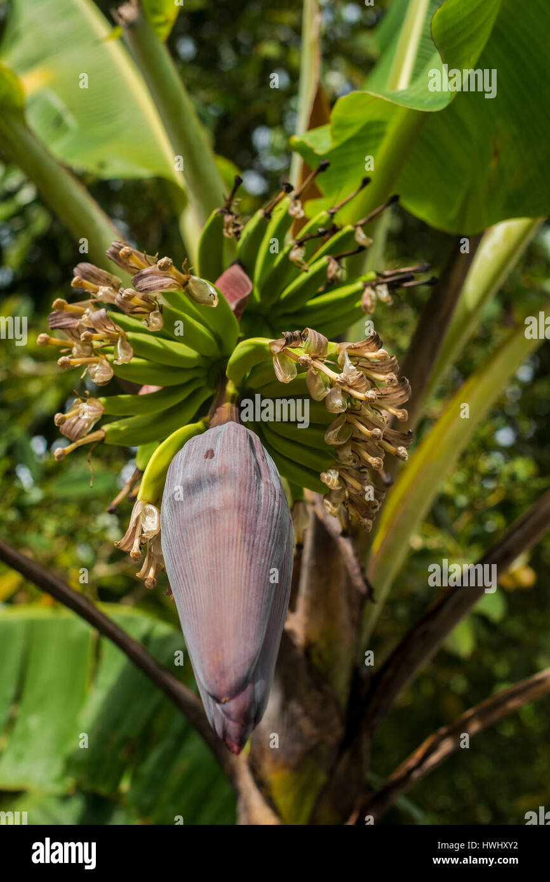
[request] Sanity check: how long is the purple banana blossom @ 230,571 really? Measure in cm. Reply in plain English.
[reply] 23.1 centimetres.
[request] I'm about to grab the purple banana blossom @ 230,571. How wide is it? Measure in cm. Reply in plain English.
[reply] It's about 8.6 centimetres across.
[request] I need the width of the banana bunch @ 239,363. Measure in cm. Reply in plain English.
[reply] Somewhere near 26.6 centimetres.
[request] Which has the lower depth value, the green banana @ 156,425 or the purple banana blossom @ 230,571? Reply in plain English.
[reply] It looks like the purple banana blossom is nearer.
